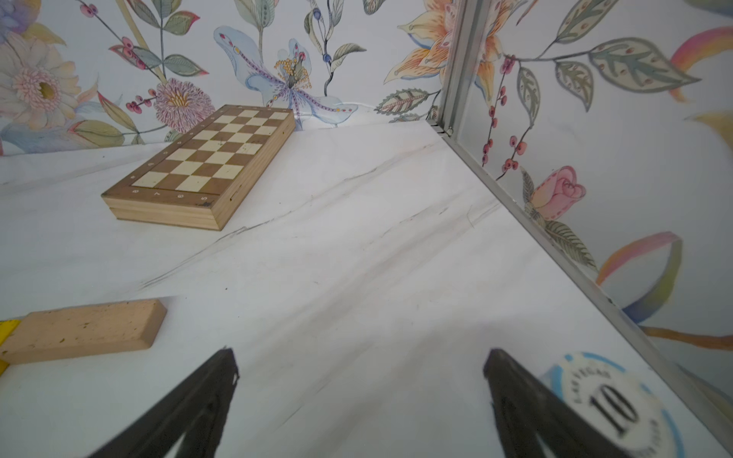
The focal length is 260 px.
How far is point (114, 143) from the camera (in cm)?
43.5
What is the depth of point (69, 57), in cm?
36.7
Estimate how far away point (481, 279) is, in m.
0.223
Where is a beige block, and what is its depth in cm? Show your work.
Pixel: (83, 330)
Edge pixels: (80, 306), (86, 356)
Span in pixels = √((86 − 80)² + (356 − 306)²) = 50 px
Physical span ≈ 3.4 cm
Depth = focal length × physical span / span in pixels = 260 × 3.4 / 50 = 17.7 cm
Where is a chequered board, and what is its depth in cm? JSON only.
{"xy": [206, 166], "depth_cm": 29.2}
